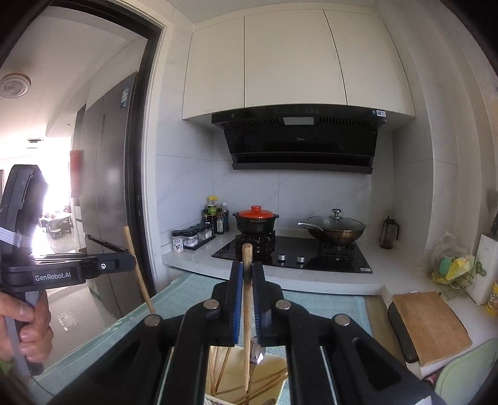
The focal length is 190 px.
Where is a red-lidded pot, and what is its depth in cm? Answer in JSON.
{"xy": [255, 221], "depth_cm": 95.1}
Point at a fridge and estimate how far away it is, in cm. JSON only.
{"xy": [104, 134], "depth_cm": 88.5}
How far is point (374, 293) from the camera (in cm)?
57.3
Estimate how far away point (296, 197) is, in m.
1.190
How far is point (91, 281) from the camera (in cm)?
140.6
